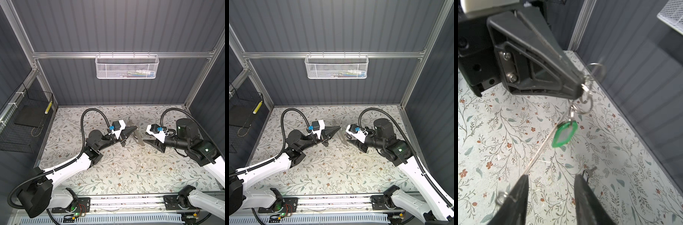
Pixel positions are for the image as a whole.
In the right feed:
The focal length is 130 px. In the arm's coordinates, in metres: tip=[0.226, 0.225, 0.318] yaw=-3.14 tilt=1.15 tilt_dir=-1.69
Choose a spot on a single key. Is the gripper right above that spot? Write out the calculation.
Single key: at (590, 171)
Where the gripper would land: (520, 206)
Gap right in the picture ≈ 0.217 m
Gap up in the picture ≈ 0.091 m
Picture right, in the arm's axes = (cos(yaw), sin(yaw)) = (cos(-3.14), sin(-3.14)) = (-1.000, -0.002)
Picture up, in the arm's axes = (-sin(yaw), cos(yaw)) = (0.002, -1.000)
Move = gap right · picture right + gap up · picture up = 0.217 · (-1.000, -0.002) + 0.091 · (0.002, -1.000) = (-0.217, -0.091) m
New position = tip + move = (0.226, 0.225) + (-0.217, -0.091) = (0.009, 0.134) m
Length of the move = √((-0.217)² + (-0.091)²) = 0.235 m
Lined up (within 0.02 m)? 0.235 ≥ 0.02, so no
